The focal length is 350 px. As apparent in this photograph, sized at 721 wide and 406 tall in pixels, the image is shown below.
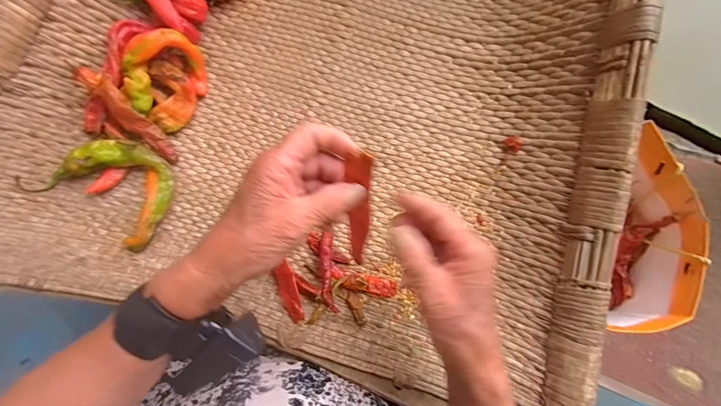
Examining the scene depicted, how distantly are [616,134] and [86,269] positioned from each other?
50.6cm

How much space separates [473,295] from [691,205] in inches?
17.39

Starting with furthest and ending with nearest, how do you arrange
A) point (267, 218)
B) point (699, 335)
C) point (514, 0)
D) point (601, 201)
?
point (699, 335)
point (514, 0)
point (601, 201)
point (267, 218)

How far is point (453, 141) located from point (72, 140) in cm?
40.5

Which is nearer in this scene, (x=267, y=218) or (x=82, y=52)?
(x=267, y=218)

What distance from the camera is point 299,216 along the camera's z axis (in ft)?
0.75

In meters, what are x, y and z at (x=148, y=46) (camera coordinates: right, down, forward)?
(-0.211, -0.155, 0.349)

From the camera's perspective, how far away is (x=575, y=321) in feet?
1.01

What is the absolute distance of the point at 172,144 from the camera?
0.37 meters

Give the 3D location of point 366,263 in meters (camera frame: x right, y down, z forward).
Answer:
(0.006, 0.063, 0.368)

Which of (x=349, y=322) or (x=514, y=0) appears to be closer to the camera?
(x=349, y=322)

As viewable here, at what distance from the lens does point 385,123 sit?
1.305 feet

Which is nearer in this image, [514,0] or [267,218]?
[267,218]

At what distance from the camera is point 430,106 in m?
0.40

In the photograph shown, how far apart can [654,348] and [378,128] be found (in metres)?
0.76

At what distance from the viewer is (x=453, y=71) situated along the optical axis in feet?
1.36

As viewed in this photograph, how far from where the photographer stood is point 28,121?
1.127 ft

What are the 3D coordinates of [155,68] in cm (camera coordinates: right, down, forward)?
(-21.4, -14.0, 36.7)

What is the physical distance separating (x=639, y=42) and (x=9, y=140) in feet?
1.94

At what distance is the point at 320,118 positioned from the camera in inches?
15.66

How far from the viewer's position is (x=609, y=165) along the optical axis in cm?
31.3

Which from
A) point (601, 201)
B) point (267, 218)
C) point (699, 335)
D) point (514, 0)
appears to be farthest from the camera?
point (699, 335)

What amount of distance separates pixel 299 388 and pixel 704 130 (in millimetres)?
1080
